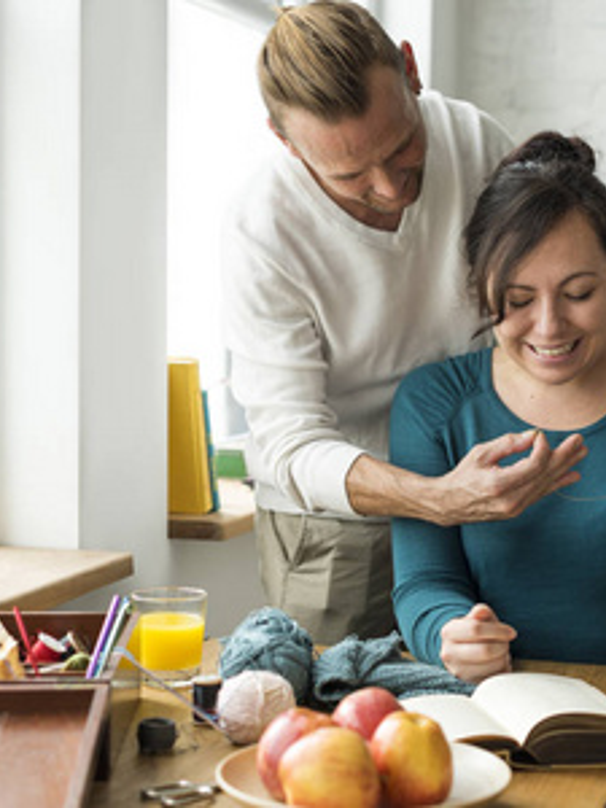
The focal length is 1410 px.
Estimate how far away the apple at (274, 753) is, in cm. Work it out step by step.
Edge pixels: (328, 714), (272, 797)
Real span ≈ 8.2 cm
Apparent span = √((328 − 272)² + (797 − 714)²) = 100 px
Depth = focal length × real span ÷ apparent span = 1410 × 8.2 ÷ 100 = 115.6 cm
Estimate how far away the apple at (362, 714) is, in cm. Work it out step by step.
Edge pixels: (346, 728), (385, 689)
Real span ≈ 4.7 cm
Apparent span = √((385 − 346)² + (728 − 689)²) = 55 px
Depth = focal length × real span ÷ apparent span = 1410 × 4.7 ÷ 55 = 120.5 cm
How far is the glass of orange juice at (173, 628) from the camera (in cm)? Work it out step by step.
Edge pixels: (168, 586), (168, 681)
Real span ≈ 10.5 cm
Apparent span = 681 − 586 = 95 px
Depth = focal length × real span ÷ apparent span = 1410 × 10.5 ÷ 95 = 155.8 cm
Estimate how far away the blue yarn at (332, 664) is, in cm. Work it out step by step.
Edge pixels: (222, 644), (468, 693)
Real span ≈ 26.8 cm
Apparent span = √((468 − 222)² + (693 − 644)²) = 251 px
Depth = focal length × real span ÷ apparent span = 1410 × 26.8 ÷ 251 = 150.5 cm
